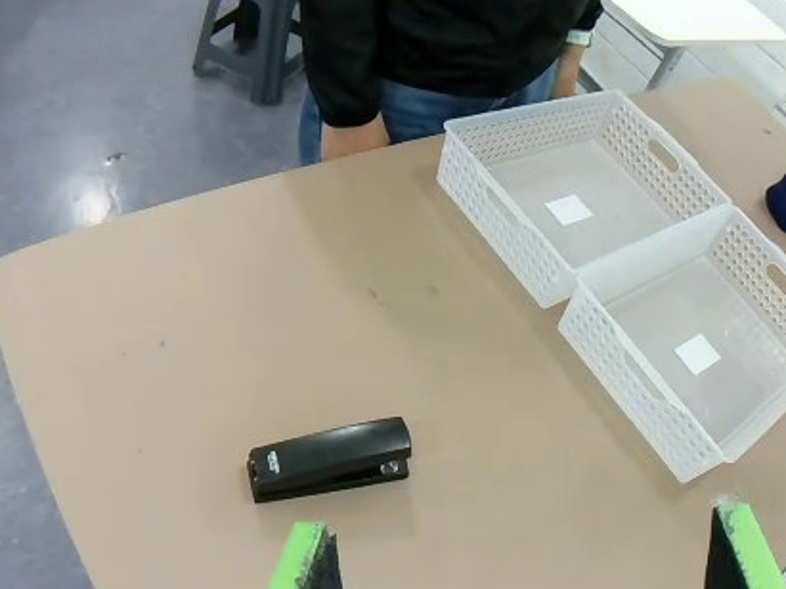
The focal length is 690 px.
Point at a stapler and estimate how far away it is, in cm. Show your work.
Position in the image: (329, 456)
Opposite edges: (247, 473), (411, 446)
Size in pixels = √((411 − 247)² + (473 − 446)²) = 166 px
True size ≈ 11.7 cm
Depth = focal length × true size ÷ size in pixels = 690 × 11.7 ÷ 166 = 48.6 cm
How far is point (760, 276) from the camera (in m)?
0.769
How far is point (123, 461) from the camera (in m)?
0.448
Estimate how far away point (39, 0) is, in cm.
196.8
